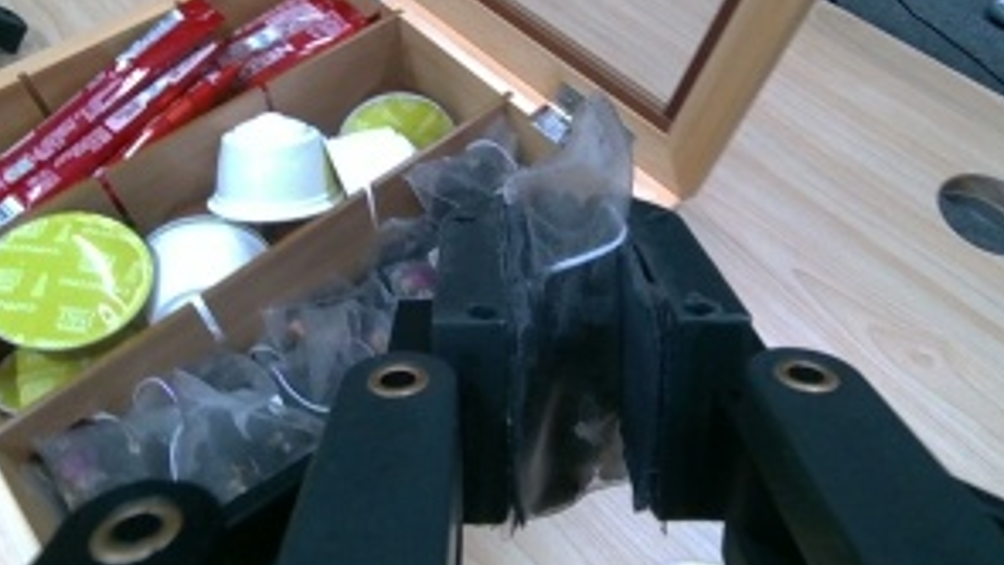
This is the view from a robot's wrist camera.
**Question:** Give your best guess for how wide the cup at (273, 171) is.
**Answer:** 4.1 centimetres

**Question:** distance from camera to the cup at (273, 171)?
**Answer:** Depth: 27.5 centimetres.

